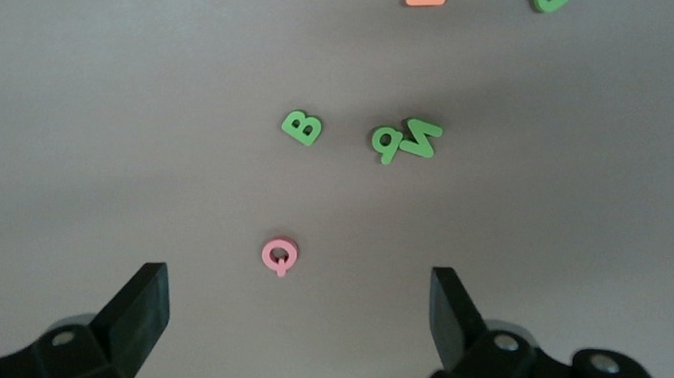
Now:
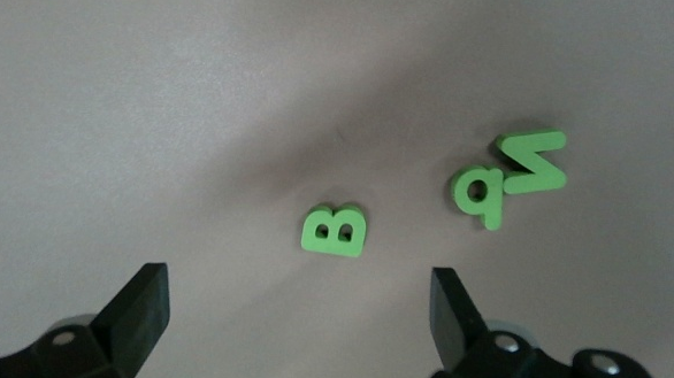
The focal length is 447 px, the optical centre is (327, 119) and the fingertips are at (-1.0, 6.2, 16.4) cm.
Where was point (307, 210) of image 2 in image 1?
[292, 110]
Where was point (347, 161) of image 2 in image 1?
[325, 93]
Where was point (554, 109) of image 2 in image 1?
[444, 116]
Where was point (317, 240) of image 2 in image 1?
[291, 127]
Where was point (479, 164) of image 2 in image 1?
[392, 127]
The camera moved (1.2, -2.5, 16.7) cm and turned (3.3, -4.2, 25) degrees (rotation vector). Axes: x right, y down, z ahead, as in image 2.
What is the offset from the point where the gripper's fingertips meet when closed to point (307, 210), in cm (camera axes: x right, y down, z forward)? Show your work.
Match in image 1: (292, 110)
Lens distortion: small
Without the rotation = (292, 110) rotated by (-3.3, 4.2, -25) degrees = (329, 144)
Disparity in y = 144 - 210 = -66 px
Pixels from centre = 144 - 119 = 25 px
Depth = (focal length * move down - pixels from centre * move ahead) / disparity = (447 * (-2.5) - 25 * 16.7) / (-66) = (-1117.5 - 417.5) / (-66) = -1535 / (-66) = 23.3 cm
Right of the camera = (x - centre x) * depth / focal length = (307 - 327) * 23.3 / 447 = -1.0 cm
Down from the camera = (y - centre y) * depth / focal length = (210 - 119) * 23.3 / 447 = 4.7 cm
From the fingertips = (right, down, depth) - fingertips = (-1.0, 4.7, 23.3) - (-1.0, 6.2, 16.4) = (0.0, -1.5, 6.9) cm
Between the fingers? no
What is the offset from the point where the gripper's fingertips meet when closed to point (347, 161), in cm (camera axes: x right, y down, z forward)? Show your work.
Match in image 1: (325, 93)
Lens distortion: small
Without the rotation = (325, 93) rotated by (-3.3, 4.2, -25) degrees = (351, 114)
Disparity in y = 114 - 161 = -47 px
Pixels from centre = 114 - 119 = -5 px
Depth = (focal length * move down - pixels from centre * move ahead) / disparity = (447 * (-2.5) - (-5) * 16.7) / (-47) = (-1117.5 - (-83.5)) / (-47) = -1034 / (-47) = 22.0 cm
Right of the camera = (x - centre x) * depth / focal length = (347 - 327) * 22.0 / 447 = 1.0 cm
Down from the camera = (y - centre y) * depth / focal length = (161 - 119) * 22.0 / 447 = 2.1 cm
From the fingertips = (right, down, depth) - fingertips = (1.0, 2.1, 22.0) - (-1.0, 6.2, 16.4) = (2.0, -4.1, 5.6) cm
Between the fingers? no
